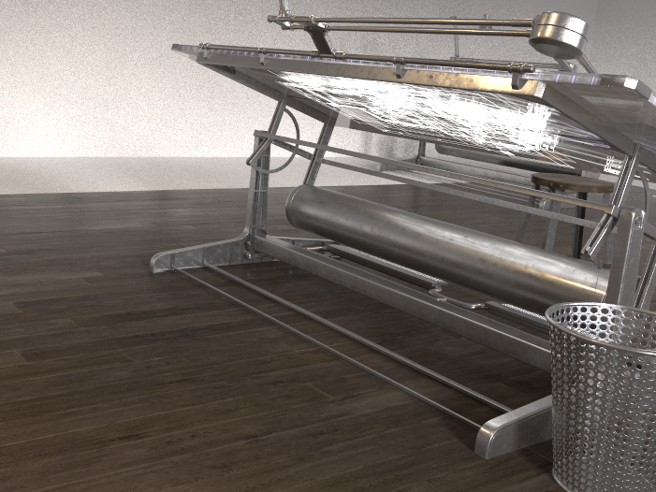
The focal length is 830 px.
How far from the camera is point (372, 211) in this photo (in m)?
3.18

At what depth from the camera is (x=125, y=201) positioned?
475 cm

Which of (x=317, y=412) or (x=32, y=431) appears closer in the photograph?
(x=32, y=431)

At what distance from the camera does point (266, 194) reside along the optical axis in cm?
356

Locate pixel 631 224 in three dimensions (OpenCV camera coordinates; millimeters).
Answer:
(776, -58, 2177)

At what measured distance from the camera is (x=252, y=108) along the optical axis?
735cm

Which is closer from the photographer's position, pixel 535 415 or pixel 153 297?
pixel 535 415

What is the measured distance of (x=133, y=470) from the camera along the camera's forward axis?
1773 mm

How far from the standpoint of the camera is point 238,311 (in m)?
2.92

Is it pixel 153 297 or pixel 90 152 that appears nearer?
pixel 153 297

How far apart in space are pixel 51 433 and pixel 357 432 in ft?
2.39

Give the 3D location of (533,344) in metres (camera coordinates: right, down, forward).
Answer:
(0.59, 0.28, 2.45)

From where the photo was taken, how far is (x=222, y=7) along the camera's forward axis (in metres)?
6.92

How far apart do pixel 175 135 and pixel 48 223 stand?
3044 millimetres

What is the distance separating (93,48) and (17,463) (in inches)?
201

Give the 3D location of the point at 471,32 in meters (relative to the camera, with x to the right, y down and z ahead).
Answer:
(0.35, -0.52, 2.00)

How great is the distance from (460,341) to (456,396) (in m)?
0.51

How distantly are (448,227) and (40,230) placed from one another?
6.51 ft

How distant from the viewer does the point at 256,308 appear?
2.98 metres

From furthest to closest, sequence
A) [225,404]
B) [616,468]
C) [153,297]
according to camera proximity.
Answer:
1. [153,297]
2. [225,404]
3. [616,468]

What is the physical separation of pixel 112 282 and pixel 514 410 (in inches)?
65.2

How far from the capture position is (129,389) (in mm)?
2175

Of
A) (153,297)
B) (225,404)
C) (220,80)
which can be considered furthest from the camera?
(220,80)
